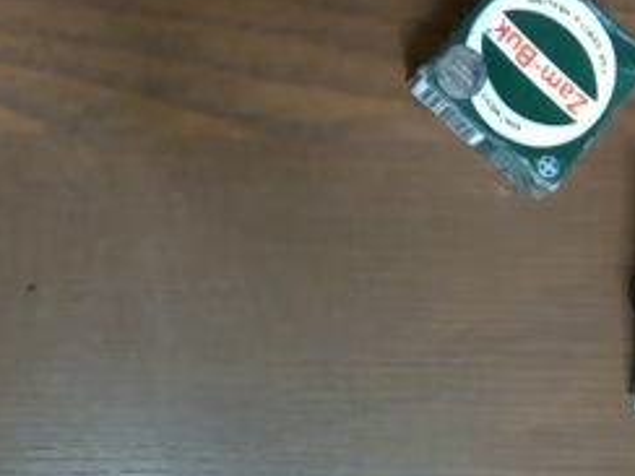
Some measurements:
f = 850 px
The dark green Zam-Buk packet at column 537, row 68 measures 6.2 centimetres across.
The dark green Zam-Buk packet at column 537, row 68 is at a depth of 29.7 centimetres.
